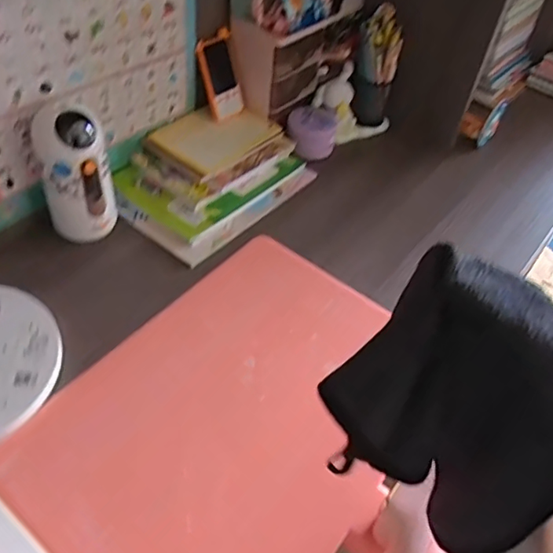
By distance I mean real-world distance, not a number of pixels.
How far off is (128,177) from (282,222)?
0.739 metres

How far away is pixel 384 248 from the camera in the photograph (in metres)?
1.566

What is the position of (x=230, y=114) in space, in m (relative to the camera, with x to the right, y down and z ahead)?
(-0.073, -0.258, 0.867)

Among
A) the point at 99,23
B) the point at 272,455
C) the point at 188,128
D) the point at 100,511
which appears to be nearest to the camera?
the point at 100,511

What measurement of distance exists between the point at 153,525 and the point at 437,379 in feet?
1.084

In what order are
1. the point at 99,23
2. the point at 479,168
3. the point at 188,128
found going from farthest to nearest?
the point at 479,168
the point at 188,128
the point at 99,23

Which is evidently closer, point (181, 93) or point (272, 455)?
point (272, 455)

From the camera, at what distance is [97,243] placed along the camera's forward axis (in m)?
0.760

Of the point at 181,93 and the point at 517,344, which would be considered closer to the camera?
the point at 517,344

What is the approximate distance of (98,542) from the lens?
0.489 metres

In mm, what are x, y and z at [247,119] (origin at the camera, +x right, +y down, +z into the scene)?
(-47, -251, 874)

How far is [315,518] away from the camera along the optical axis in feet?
1.728

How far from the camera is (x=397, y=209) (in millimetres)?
1440

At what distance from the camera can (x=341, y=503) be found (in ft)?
1.742

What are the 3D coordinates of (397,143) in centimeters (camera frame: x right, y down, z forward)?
(26.0, -28.7, 117.8)

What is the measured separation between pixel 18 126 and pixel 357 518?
1.875ft

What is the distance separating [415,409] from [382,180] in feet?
3.396

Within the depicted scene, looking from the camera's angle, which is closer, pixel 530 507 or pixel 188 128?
pixel 530 507

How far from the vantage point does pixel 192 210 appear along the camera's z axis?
773 mm

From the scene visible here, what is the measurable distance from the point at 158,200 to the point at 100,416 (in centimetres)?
33.9

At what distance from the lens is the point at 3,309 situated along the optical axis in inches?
24.56

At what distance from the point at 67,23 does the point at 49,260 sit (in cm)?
31.0

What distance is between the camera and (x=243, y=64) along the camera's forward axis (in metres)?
0.832
